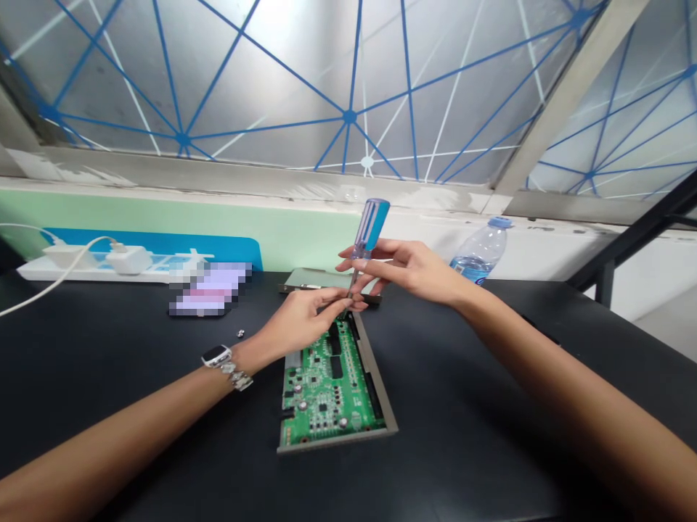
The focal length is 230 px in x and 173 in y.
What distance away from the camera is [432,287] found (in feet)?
0.678

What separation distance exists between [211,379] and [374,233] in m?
0.219

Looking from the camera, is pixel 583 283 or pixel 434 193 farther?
pixel 583 283

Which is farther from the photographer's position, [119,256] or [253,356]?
[119,256]

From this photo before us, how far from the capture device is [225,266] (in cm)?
42.8

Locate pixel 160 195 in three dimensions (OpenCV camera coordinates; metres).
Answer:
(-0.320, -0.148, 0.393)

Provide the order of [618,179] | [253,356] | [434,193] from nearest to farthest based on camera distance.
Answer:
[253,356] → [434,193] → [618,179]

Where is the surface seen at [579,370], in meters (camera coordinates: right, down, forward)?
(0.193, 0.121, 0.191)

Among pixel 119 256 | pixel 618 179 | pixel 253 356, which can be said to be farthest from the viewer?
pixel 618 179

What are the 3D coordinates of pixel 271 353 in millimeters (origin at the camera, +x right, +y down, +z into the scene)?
(-76, 121, 229)

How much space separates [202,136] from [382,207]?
372 millimetres

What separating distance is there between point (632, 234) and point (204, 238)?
2.739 ft

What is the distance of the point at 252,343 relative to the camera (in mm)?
230

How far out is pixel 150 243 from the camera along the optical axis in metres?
0.425

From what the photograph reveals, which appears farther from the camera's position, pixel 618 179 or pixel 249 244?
pixel 618 179

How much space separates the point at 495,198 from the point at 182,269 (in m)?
0.633

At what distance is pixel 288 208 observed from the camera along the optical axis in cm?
39.2

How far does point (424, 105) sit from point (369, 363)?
503mm

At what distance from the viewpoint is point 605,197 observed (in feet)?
1.829

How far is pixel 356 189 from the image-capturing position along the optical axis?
0.397 metres

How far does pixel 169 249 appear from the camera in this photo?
0.431 m

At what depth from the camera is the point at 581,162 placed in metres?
0.487

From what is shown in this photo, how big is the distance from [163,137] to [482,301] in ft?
1.789
